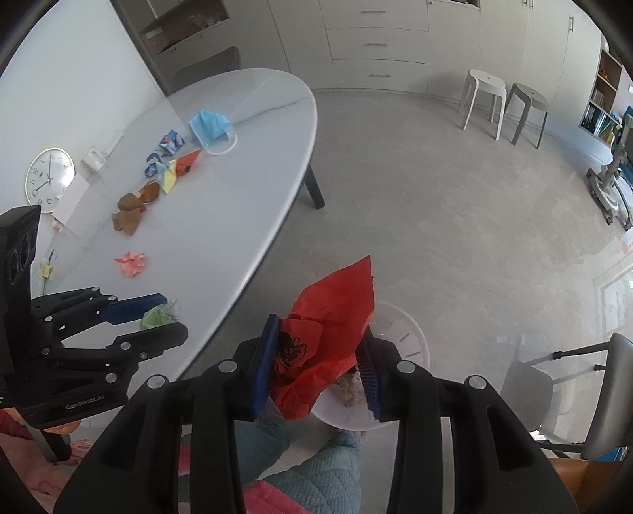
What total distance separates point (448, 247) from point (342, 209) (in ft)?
1.848

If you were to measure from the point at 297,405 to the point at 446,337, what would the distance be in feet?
3.156

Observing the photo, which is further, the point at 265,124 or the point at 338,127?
the point at 338,127

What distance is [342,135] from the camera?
150.5 cm

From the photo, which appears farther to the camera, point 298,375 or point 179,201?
point 179,201

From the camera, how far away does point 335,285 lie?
0.114 meters

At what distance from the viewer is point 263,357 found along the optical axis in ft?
0.285

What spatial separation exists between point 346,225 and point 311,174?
11.68 inches

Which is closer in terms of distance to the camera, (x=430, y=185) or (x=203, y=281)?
(x=203, y=281)

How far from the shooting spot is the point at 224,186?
0.353 metres

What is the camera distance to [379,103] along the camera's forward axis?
1633 millimetres

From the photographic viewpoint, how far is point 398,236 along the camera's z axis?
1.092m

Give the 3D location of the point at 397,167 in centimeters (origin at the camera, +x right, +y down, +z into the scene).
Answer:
(47.6, -54.5, 128.7)

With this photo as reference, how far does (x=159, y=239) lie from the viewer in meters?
0.338

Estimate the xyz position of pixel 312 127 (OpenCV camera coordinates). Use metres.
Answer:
(-0.006, -0.229, 0.377)

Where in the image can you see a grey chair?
(611, 402)

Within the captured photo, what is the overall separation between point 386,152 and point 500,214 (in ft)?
2.535

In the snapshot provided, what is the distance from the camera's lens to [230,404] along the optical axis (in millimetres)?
64

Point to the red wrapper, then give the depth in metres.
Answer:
(328, 332), 0.102 metres

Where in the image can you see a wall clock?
(49, 180)
